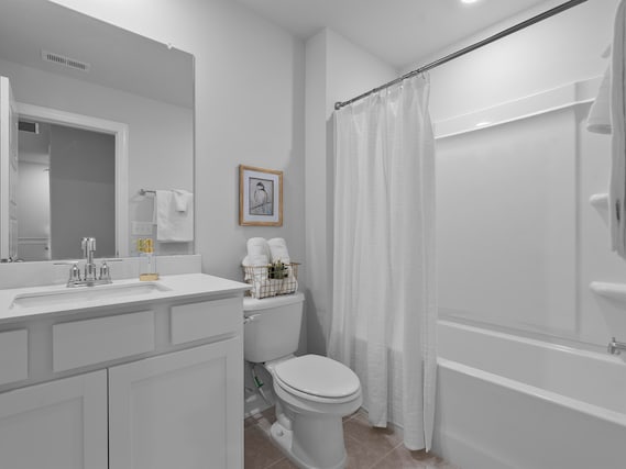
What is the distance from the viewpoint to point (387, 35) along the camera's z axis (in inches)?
90.2

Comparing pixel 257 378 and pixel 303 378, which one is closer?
pixel 303 378

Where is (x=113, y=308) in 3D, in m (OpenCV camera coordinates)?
(-0.63, 0.24, 1.04)

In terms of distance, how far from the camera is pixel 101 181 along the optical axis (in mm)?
1535

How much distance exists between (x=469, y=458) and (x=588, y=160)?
169cm

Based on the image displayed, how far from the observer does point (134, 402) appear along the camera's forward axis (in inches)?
43.7

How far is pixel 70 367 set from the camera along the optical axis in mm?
987

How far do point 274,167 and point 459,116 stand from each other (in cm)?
139

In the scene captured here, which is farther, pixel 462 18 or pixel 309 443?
pixel 462 18

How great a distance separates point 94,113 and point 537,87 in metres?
2.49

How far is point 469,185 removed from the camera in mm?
2318

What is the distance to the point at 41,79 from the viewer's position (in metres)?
1.41

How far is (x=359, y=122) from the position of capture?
205cm

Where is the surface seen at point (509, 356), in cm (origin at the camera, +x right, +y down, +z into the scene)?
(122, 75, 199)

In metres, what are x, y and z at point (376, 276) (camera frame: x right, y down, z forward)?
(0.38, 0.25, 1.91)

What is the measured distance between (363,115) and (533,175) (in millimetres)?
1112

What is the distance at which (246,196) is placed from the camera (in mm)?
2017

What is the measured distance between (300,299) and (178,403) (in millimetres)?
886

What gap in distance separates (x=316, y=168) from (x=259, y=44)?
0.87m

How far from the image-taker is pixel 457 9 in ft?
6.65

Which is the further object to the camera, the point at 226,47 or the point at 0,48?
the point at 226,47
